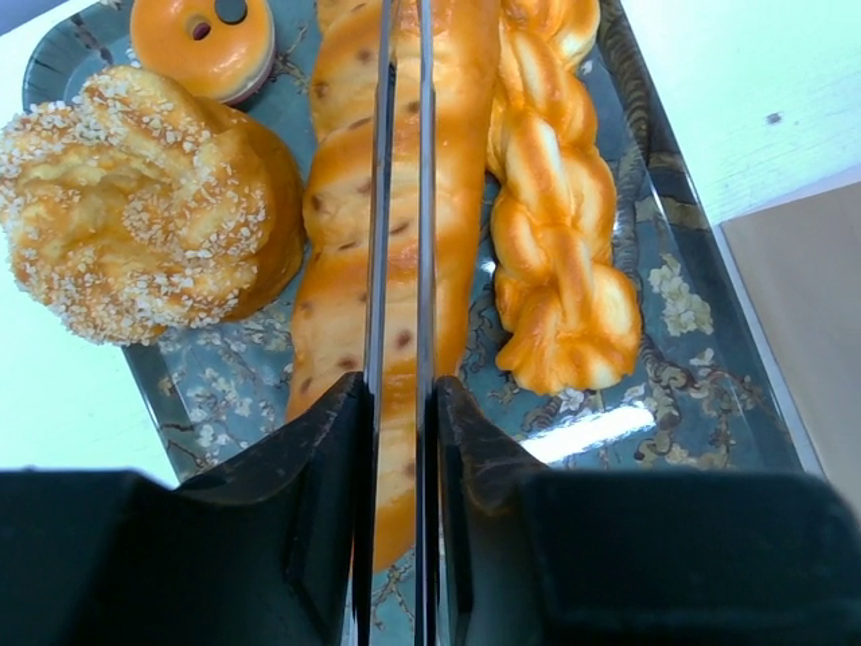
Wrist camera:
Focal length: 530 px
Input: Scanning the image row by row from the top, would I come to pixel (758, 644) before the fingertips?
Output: No.
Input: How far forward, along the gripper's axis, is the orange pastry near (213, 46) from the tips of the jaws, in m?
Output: Approx. 0.185 m.
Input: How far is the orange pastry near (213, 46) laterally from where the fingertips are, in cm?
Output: Left by 9.7 cm.
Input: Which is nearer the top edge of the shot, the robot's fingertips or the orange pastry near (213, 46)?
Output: The orange pastry near (213, 46).
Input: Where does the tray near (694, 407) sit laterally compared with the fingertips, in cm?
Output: Right by 15.0 cm.
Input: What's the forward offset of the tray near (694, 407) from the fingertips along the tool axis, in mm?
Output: Approx. 63 mm.
